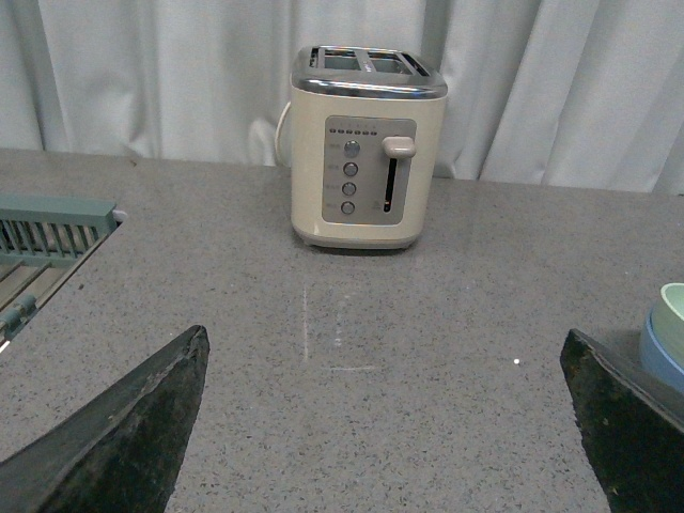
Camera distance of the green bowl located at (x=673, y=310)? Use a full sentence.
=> From the lens, the green bowl located at (x=673, y=310) is about 30.9 cm away.
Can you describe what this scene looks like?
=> A cream toaster with a silver top stands at the back of a grey speckled surface, in front of a pale curtain. Part of a teal slatted rack is visible on the left, and a pale green bowl stacked with a blue one is at the right edge. Two dark gripper fingers reach in from the bottom corners.
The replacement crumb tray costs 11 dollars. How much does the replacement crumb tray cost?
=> The replacement crumb tray costs 11 dollars.
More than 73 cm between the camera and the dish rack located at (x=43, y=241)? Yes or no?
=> no
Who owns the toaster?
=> Can't tell from the photo.
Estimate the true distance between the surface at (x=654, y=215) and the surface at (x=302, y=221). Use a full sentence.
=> The surface at (x=302, y=221) lies at a distance from the surface at (x=654, y=215) of about 54.2 cm.
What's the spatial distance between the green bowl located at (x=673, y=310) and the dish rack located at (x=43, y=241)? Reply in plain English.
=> Straight-line distance, the green bowl located at (x=673, y=310) to the dish rack located at (x=43, y=241): 69.4 cm.
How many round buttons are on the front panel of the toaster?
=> Four.
